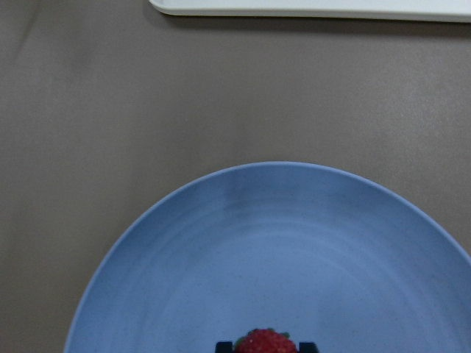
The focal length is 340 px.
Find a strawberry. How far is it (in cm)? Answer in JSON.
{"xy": [259, 341], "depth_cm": 14.7}
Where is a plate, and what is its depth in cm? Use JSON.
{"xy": [307, 250], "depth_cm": 20.5}
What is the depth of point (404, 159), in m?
0.221
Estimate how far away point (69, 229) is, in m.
0.239
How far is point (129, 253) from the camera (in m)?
0.202
